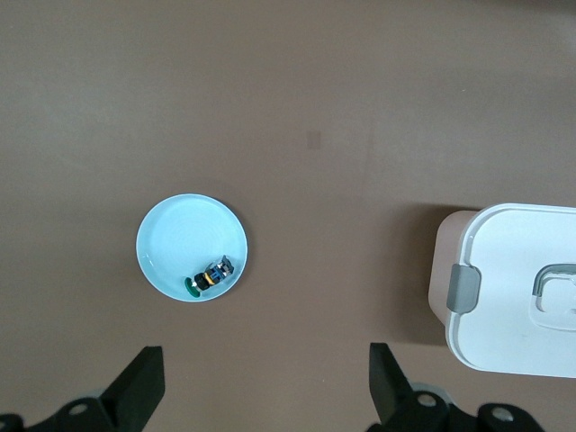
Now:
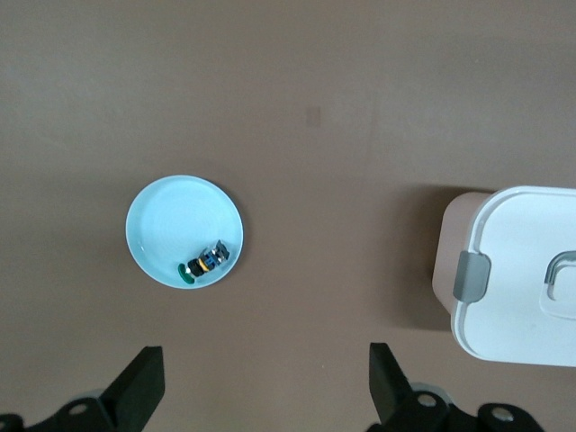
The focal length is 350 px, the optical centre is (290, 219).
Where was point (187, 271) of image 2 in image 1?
[193, 284]
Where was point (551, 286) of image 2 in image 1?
[539, 298]
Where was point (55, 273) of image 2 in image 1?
[67, 286]
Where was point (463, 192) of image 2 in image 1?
[456, 210]
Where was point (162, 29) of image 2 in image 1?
[176, 61]
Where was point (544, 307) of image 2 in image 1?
[534, 318]
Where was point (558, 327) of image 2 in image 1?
[547, 337]
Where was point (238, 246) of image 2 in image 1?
[242, 261]
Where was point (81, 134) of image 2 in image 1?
[98, 155]
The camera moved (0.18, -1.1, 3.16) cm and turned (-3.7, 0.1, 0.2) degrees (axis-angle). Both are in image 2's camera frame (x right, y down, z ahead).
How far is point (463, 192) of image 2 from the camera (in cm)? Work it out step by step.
Match in image 1: (456, 210)
Lens distortion: small
Without the rotation = (456, 210) rotated by (3.7, -0.1, -0.2) degrees = (456, 187)
Shift in x = 456 - 463 = -7 px, too small to triangulate
Depth ≈ 56.5 cm
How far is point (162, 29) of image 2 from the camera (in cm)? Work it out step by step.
Match in image 1: (176, 61)
Lens distortion: small
Without the rotation = (176, 61) rotated by (3.7, -0.1, -0.2) degrees = (171, 33)
Shift in x = 171 - 162 = 9 px, too small to triangulate
Depth ≈ 50.5 cm
